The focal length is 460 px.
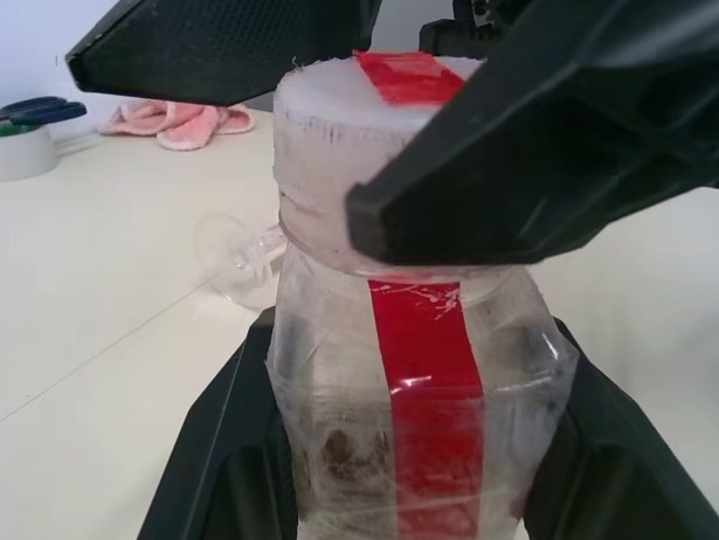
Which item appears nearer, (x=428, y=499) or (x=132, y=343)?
(x=428, y=499)

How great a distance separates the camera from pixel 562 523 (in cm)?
6.2

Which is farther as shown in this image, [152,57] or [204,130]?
[204,130]

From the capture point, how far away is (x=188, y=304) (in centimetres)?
32.2

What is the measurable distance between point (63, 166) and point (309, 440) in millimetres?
592

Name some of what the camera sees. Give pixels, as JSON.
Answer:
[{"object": "clear wine glass", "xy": [230, 249]}]

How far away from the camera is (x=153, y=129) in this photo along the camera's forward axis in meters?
0.61

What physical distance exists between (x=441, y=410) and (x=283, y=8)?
0.239 feet

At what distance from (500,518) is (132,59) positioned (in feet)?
0.29

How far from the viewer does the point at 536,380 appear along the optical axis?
5.8 cm

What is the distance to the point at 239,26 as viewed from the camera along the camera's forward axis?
79 mm

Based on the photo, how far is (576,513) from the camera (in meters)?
0.06

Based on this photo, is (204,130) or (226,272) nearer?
(226,272)

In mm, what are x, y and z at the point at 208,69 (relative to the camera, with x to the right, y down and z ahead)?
(-26, -34, 79)

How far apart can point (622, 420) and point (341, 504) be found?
0.04 meters

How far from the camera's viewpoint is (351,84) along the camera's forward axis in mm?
63

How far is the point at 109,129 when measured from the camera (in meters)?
0.62

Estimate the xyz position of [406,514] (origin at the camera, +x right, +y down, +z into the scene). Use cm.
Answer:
(0.6, 3.3, 6.3)
